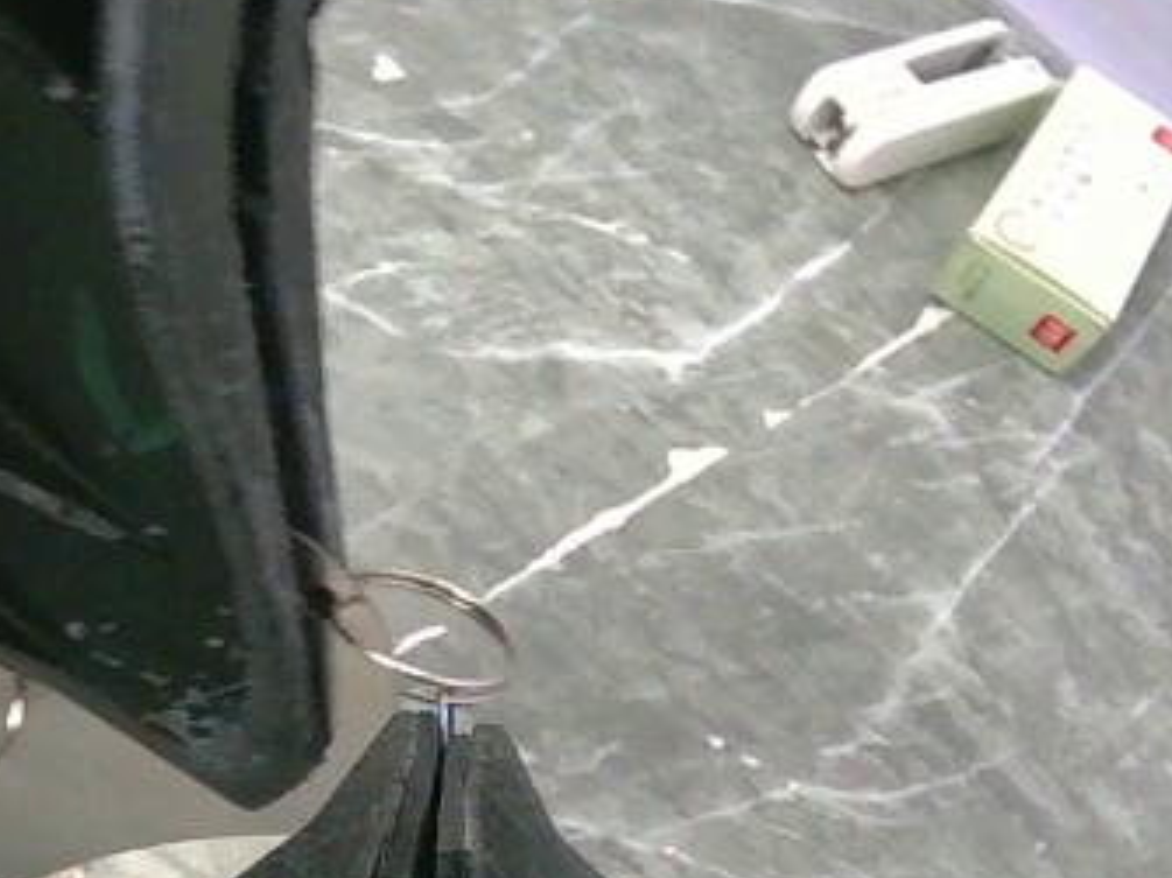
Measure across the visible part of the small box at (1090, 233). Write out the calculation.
Physical size ≈ 5.5 cm
Edges: (1004, 178), (1143, 267)
Size in pixels = √((1143 - 1004)² + (267 - 178)²) = 165 px
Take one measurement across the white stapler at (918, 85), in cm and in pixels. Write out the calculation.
Physical size ≈ 4.4 cm
Edges: (905, 44), (942, 160)
Size in pixels = √((942 - 905)² + (160 - 44)²) = 122 px
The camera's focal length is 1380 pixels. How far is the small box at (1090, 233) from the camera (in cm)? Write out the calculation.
Depth = focal length × physical size / size in pixels = 1380 × 5.5 / 165 = 46.0 cm
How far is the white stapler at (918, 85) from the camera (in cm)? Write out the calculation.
Depth = focal length × physical size / size in pixels = 1380 × 4.4 / 122 = 49.8 cm
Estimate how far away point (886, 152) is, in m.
0.49
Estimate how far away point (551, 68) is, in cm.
49.4
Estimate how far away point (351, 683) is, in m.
0.16
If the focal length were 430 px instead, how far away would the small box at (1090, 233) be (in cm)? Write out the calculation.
Depth = focal length × physical size / size in pixels = 430 × 5.5 / 165 = 14.3 cm
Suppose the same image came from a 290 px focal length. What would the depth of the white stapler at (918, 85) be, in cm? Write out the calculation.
Depth = focal length × physical size / size in pixels = 290 × 4.4 / 122 = 10.5 cm
